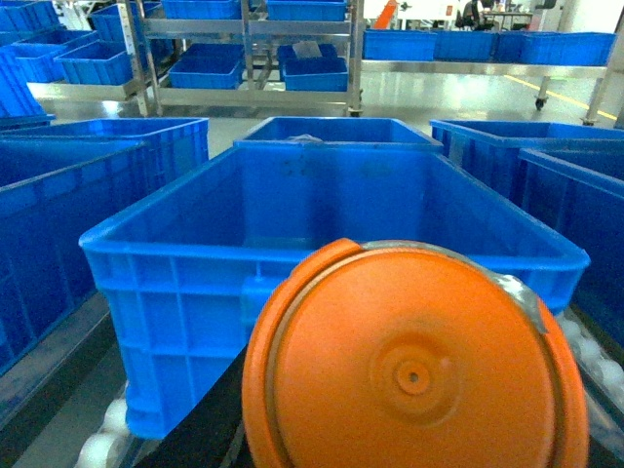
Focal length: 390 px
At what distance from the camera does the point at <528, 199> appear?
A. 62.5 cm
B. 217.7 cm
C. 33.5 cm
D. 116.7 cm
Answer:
A
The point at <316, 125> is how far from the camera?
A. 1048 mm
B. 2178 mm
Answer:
A
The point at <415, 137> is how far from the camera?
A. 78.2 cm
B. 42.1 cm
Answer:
A
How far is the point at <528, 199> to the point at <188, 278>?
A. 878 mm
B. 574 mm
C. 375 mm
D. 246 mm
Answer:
B
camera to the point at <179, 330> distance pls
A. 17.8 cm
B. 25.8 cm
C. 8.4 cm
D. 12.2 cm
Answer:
B
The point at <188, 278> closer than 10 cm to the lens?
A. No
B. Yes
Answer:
A
